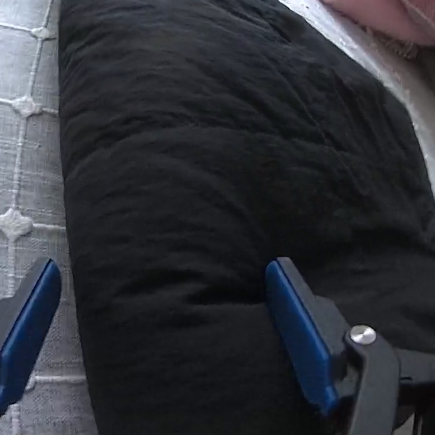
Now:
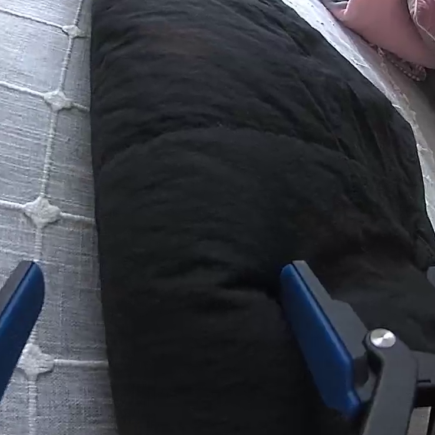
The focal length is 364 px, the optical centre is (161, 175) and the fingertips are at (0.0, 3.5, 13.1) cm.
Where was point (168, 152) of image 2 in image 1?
[133, 155]
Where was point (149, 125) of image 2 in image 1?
[112, 127]
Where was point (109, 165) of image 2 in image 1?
[73, 172]
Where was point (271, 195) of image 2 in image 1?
[246, 197]
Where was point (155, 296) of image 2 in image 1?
[123, 311]
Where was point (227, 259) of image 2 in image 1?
[202, 266]
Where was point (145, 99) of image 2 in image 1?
[109, 100]
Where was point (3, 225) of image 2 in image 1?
out of view
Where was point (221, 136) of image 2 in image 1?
[191, 135]
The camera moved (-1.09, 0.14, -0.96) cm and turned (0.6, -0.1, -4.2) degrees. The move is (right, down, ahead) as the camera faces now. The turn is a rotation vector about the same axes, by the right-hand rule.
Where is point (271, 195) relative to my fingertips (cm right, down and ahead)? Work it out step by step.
Match in image 1: (246, 197)
Lens distortion: too large to triangulate
Estimated depth ≈ 14.1 cm
Right of the camera = (x − centre x) × depth ÷ focal length = (271 − 161) × 14.1 ÷ 364 = 4.3 cm
Down from the camera = (y − centre y) × depth ÷ focal length = (195 − 175) × 14.1 ÷ 364 = 0.8 cm
From the fingertips = (right, down, depth) − fingertips = (4.3, 0.8, 14.1) − (0.0, 3.5, 13.1) = (4.3, -2.7, 1.0) cm
Between the fingers? no
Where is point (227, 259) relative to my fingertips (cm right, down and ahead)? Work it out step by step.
Match in image 1: (202, 266)
Lens distortion: small
Without the rotation = (202, 266) rotated by (-0.6, 0.1, 4.2) degrees = (196, 273)
Shift in x = 196 − 227 = -31 px
Pixels from centre = 196 − 161 = 35 px
Depth = (focal length × move right − pixels from centre × move ahead) ÷ shift = (364 × (-1.09) − 35 × (-0.96)) ÷ (-31) = (-396.76 − (-33.6)) ÷ (-31) = -363.16 ÷ (-31) = 11.7 cm
Right of the camera = (x − centre x) × depth ÷ focal length = (227 − 161) × 11.7 ÷ 364 = 2.1 cm
Down from the camera = (y − centre y) × depth ÷ focal length = (259 − 175) × 11.7 ÷ 364 = 2.7 cm
From the fingertips = (right, down, depth) − fingertips = (2.1, 2.7, 11.7) − (0.0, 3.5, 13.1) = (2.1, -0.8, -1.4) cm
Between the fingers? maybe
